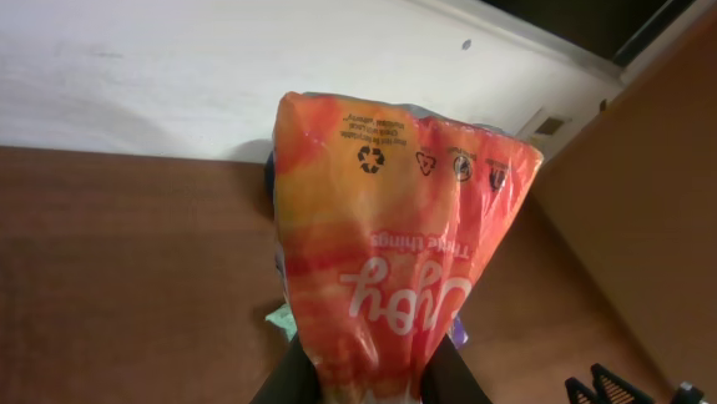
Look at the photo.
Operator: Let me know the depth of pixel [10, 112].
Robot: About 52.8 centimeters.
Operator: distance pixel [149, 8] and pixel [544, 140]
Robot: About 92.9 centimeters.
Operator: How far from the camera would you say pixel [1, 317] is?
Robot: About 43.6 centimeters.
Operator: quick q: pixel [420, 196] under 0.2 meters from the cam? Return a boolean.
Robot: True
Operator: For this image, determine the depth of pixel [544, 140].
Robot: About 104.3 centimeters.
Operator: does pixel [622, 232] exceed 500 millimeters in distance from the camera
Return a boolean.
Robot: True
